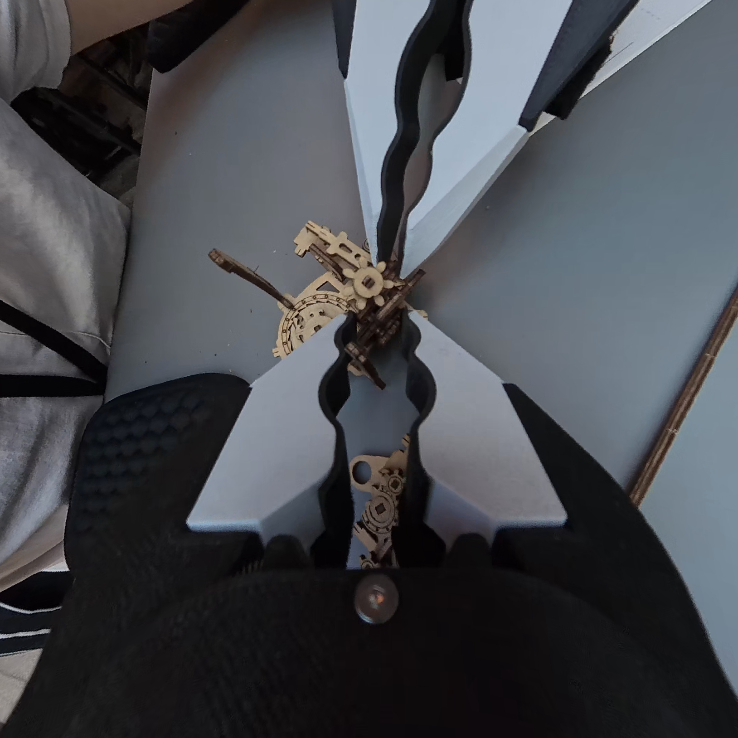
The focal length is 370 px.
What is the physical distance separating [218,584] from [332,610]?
1.7 cm

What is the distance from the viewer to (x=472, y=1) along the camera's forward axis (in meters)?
0.090

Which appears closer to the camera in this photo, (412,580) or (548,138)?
(412,580)

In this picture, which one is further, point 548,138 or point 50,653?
point 548,138

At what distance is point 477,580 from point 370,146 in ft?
0.412

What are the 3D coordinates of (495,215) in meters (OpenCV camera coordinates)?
(0.060, -0.073, 0.163)

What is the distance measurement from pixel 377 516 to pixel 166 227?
0.314 metres

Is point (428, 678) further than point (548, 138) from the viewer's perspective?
No

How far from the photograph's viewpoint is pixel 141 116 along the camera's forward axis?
227.5 cm

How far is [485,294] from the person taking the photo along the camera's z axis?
0.524 ft

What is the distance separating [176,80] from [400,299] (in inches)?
16.98

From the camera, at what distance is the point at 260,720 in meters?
0.044

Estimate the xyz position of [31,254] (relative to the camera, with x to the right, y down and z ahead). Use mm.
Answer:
(-246, -85, 274)

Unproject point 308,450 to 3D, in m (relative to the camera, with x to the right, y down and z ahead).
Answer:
(-0.012, 0.017, 0.079)

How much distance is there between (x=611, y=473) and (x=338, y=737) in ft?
0.398

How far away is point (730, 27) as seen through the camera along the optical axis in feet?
0.407

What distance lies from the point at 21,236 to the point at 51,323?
0.210 ft

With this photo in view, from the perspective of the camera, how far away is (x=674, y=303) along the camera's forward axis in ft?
0.402

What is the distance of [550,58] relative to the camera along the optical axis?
0.087 meters

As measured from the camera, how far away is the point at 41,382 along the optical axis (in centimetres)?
27.2

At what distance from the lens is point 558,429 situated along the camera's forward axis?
3.18 inches
